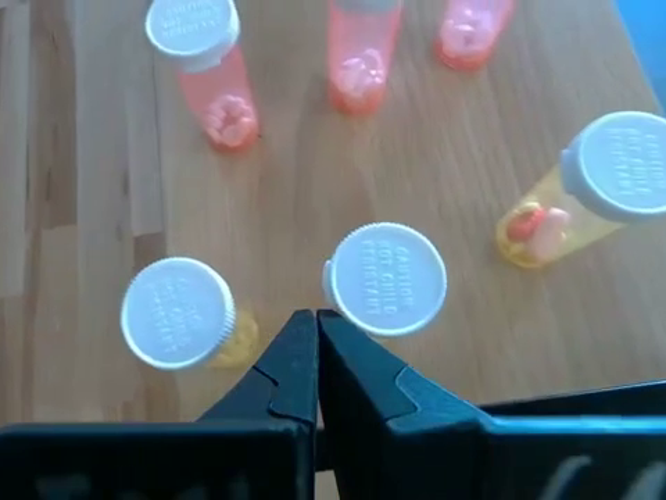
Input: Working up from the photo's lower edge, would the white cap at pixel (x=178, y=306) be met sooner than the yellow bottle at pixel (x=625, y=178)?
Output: yes
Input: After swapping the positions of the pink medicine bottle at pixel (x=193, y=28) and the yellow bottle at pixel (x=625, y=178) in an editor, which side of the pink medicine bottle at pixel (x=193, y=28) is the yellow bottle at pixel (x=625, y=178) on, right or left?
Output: left
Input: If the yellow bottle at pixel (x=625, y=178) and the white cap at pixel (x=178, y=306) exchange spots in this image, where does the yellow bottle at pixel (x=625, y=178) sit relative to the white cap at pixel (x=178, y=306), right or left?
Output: left
